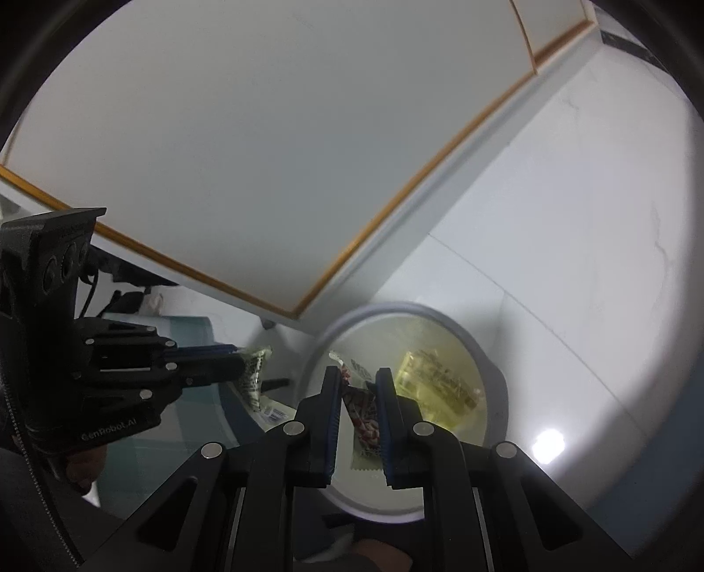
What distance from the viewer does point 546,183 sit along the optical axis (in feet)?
1.324

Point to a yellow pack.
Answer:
(436, 383)

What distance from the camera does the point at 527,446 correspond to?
307 millimetres

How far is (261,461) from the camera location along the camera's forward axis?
2.38 inches

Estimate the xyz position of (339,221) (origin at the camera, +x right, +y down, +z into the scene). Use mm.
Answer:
(-28, -124, 392)

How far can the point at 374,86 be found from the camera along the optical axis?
266 mm

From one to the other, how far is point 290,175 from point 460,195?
35.5cm

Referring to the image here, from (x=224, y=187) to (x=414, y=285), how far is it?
375mm

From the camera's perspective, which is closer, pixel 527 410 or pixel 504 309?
pixel 527 410

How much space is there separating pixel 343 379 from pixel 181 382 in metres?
0.104

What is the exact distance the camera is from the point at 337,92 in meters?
0.252

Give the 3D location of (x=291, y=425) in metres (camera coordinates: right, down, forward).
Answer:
(-0.021, 0.038, 0.078)

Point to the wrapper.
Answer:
(253, 376)

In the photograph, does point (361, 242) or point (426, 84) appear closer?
point (426, 84)

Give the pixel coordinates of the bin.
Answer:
(495, 365)

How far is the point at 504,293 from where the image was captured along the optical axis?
0.413m

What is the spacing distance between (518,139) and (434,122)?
0.281 metres

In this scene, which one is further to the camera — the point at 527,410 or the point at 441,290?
the point at 441,290

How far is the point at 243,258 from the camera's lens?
34.2 centimetres

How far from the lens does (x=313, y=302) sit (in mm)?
461
